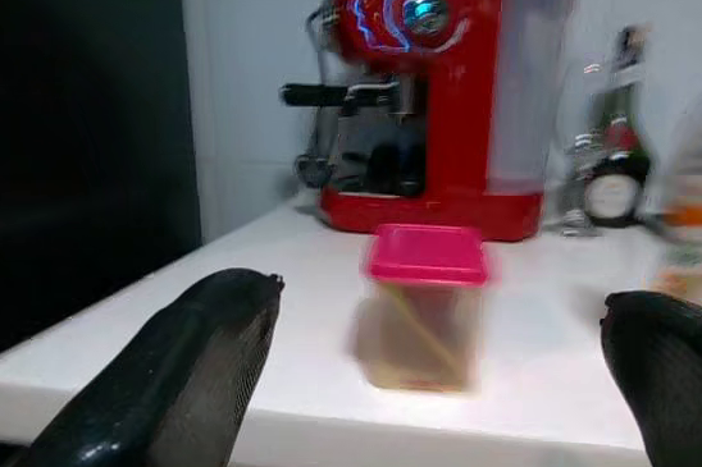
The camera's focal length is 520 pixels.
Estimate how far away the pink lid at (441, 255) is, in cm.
23.5
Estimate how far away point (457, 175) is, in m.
0.518
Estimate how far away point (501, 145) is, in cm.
50.8
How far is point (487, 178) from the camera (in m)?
0.515
